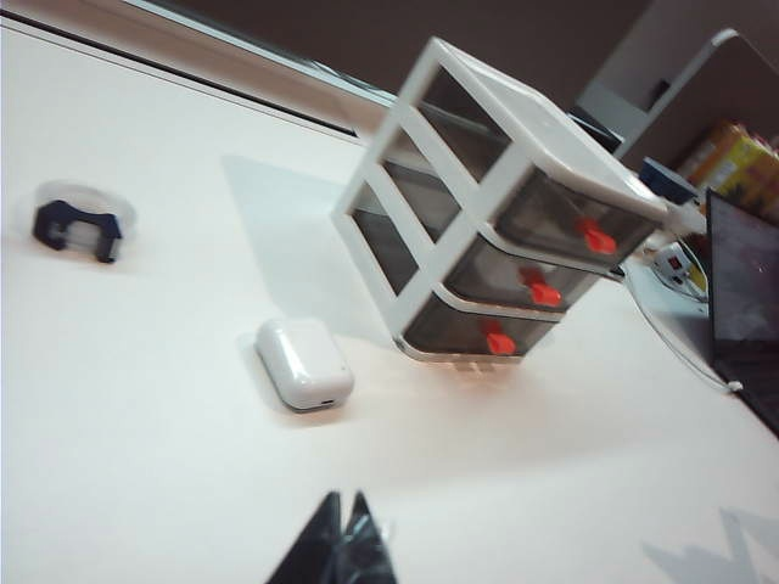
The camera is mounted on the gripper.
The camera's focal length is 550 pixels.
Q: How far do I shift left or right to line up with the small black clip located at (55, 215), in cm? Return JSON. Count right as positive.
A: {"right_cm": -16}
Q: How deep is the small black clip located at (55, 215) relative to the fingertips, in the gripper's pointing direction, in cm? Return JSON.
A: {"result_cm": 19}
